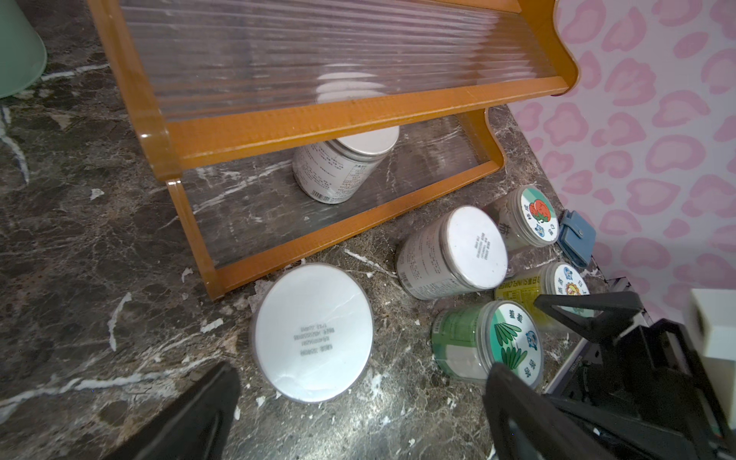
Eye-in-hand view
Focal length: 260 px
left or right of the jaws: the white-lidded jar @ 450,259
Hmm, right.
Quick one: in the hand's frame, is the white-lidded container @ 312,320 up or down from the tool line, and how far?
Move 1.7 in down.
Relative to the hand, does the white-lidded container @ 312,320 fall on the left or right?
Left, as far as I can tell.
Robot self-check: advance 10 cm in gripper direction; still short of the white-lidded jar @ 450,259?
Yes
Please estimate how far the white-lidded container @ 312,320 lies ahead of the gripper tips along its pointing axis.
2.7 in forward.
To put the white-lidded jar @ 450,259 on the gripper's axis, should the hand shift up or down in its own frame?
It's down in the gripper's frame.
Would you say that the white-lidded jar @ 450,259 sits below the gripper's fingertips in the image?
No.
